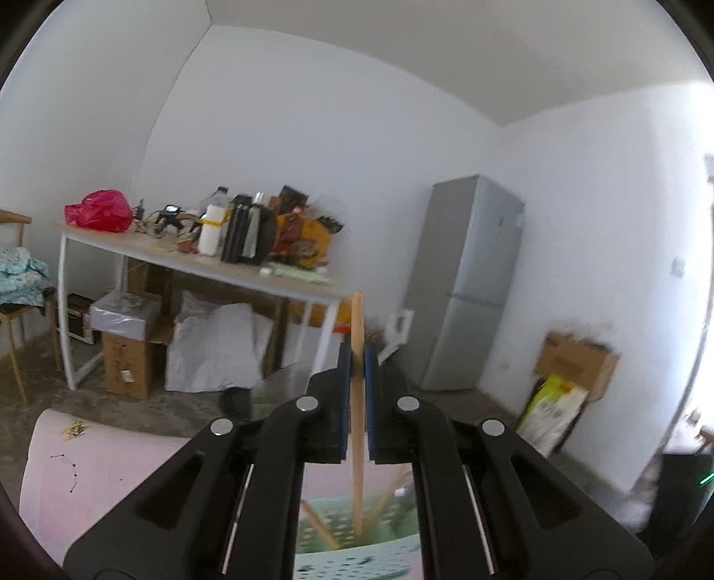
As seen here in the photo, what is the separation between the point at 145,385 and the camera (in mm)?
865

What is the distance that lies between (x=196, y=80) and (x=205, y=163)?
2.796ft

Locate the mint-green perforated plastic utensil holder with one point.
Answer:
(348,527)

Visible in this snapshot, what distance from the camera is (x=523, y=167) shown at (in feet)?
6.79

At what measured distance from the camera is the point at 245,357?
1305 millimetres

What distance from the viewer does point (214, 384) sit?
3.903 feet

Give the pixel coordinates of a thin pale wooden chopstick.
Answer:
(357,321)

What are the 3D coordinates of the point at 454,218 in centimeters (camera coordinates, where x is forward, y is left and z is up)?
(191.4, -70.6, 48.0)

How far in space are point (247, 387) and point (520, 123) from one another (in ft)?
10.72

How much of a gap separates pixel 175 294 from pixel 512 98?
3.31 metres

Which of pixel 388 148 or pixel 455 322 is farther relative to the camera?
pixel 388 148

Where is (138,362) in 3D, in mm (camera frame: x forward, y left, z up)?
(839, 922, -329)

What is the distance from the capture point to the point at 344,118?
1968 mm

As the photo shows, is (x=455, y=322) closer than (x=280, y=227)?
No

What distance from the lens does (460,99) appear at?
223.5cm

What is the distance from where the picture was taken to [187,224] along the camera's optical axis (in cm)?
125.4

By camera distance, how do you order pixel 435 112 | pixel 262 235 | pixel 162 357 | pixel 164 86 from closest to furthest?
pixel 262 235 < pixel 162 357 < pixel 164 86 < pixel 435 112

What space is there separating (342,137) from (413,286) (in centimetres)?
135.6

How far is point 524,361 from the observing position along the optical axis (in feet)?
5.85
